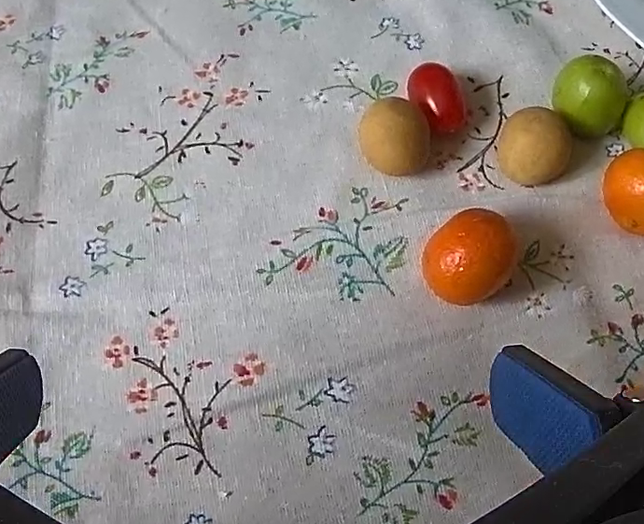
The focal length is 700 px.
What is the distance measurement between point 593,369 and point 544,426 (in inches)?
4.13

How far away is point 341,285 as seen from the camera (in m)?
0.239

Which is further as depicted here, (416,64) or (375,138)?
(416,64)

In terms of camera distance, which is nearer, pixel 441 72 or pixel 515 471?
pixel 515 471

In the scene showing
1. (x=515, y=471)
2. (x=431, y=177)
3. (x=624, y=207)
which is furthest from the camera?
(x=431, y=177)

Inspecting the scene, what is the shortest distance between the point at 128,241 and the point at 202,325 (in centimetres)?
4.5

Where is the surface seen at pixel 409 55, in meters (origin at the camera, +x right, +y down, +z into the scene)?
(0.038, -0.086, 0.283)

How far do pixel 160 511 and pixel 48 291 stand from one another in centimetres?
9.0

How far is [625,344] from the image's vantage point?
0.724 ft

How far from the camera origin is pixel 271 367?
22.5 cm

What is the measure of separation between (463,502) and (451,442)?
0.064ft

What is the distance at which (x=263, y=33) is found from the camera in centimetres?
29.5

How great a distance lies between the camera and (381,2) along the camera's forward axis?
0.981ft

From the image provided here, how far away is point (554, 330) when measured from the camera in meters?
0.224

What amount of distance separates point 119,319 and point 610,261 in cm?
17.4

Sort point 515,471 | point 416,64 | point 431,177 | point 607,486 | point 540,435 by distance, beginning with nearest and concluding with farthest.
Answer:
point 607,486
point 540,435
point 515,471
point 431,177
point 416,64

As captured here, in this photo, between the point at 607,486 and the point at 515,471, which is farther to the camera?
the point at 515,471

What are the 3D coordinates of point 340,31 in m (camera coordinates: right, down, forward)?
(0.009, -0.100, 0.292)

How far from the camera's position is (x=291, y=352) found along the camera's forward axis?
228 millimetres

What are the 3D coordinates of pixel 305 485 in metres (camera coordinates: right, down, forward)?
(-0.004, 0.069, 0.207)

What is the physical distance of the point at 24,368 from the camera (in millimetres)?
125

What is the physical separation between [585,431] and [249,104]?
20.7 centimetres

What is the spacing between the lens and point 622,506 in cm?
8.0
